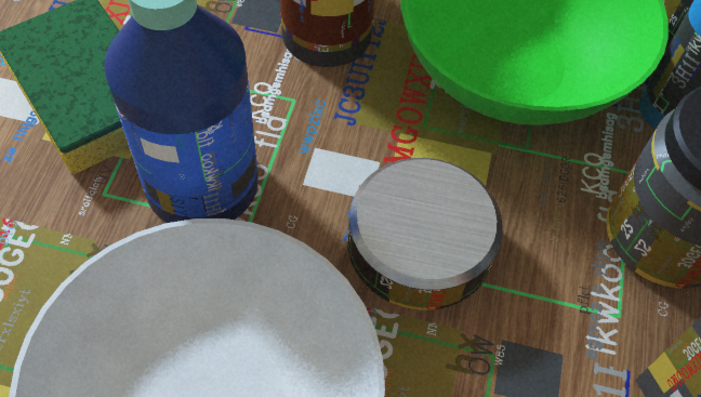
measured depth of the bowl located at (534, 31):
55.8 cm
measured depth of pixel (635, 54):
51.1 cm
measured depth of the sponge located at (68, 79):
48.8 cm
measured depth of pixel (9, 107):
51.0 cm
measured depth of pixel (276, 156):
49.8 cm
